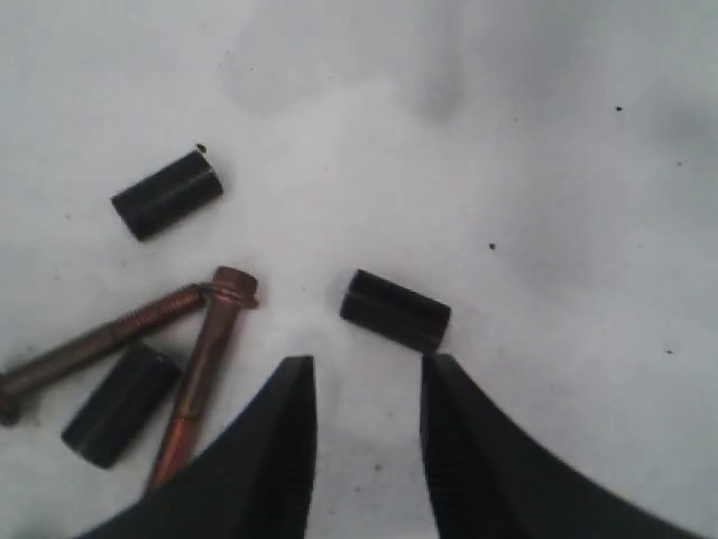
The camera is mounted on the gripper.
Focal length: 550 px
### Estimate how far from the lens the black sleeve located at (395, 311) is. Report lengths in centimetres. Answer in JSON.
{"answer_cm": 17.8}

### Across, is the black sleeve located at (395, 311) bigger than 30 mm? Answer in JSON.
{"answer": false}

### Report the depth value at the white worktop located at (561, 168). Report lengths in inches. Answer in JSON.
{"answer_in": 8.6}

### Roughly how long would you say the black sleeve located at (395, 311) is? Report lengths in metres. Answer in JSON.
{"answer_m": 0.034}

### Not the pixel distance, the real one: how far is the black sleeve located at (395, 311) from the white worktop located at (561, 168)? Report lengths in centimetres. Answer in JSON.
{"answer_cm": 9.4}

